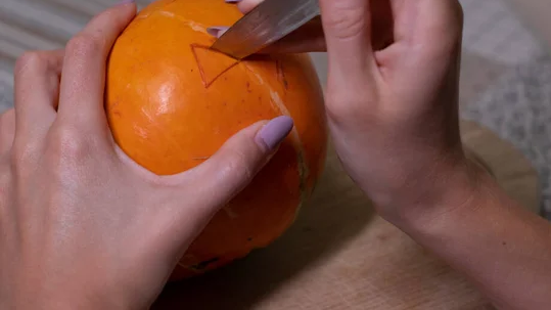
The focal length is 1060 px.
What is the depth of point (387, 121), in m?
0.547
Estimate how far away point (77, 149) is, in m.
0.583
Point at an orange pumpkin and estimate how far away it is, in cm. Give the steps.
Position in the image: (210, 111)
Opposite edges: (146, 8), (283, 231)
Size in pixels = √((283 − 146)² + (231 − 8)²) = 262 px
Real size ≈ 15.4 cm
Distance from the camera = focal length × real size ÷ size in pixels = 1060 × 15.4 ÷ 262 = 62.3 cm
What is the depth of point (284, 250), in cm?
71.6
